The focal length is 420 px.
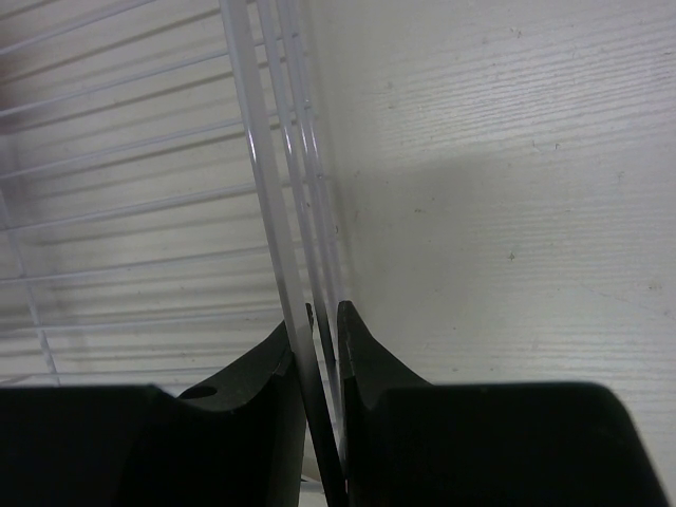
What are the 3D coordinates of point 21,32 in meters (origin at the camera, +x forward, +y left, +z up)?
(0.232, 0.178, 0.126)

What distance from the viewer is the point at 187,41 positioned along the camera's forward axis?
207mm

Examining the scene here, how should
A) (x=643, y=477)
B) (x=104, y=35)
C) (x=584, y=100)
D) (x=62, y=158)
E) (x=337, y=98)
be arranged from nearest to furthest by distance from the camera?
(x=643, y=477)
(x=584, y=100)
(x=337, y=98)
(x=104, y=35)
(x=62, y=158)

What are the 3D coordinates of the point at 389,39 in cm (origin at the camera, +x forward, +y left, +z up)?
(18.2, -2.2, 9.5)

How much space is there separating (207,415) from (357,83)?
0.581 feet

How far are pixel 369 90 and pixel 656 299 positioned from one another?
155mm

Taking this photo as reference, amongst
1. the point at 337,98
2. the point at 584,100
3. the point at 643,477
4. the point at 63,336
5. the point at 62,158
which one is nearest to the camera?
the point at 643,477

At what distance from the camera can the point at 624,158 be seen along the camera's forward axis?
6.63 inches

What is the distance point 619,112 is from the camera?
16.5 centimetres

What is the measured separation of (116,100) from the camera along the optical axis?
8.87 inches

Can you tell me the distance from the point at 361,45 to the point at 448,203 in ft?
0.265

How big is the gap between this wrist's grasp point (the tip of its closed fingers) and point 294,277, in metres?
0.076

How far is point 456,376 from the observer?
20.9 cm

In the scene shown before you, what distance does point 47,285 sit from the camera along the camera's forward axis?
27.2 cm

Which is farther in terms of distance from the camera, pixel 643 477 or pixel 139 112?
pixel 139 112

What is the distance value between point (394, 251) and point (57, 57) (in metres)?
0.215

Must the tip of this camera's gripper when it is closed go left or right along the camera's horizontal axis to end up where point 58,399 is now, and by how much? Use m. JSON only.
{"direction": "left", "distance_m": 0.018}

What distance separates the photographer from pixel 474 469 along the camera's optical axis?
2.9cm

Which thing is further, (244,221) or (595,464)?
(244,221)

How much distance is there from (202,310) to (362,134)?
135 mm

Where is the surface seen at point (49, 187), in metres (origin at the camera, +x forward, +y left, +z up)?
(0.251, 0.177, 0.042)

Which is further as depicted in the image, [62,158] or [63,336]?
[63,336]

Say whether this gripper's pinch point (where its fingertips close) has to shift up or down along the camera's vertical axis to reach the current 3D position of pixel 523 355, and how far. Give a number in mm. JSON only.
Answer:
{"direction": "down", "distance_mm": 28}

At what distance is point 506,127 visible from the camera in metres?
0.177

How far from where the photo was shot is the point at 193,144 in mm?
219

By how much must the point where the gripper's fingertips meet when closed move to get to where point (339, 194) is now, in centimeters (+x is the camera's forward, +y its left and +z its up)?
(5.5, -0.5, 4.9)
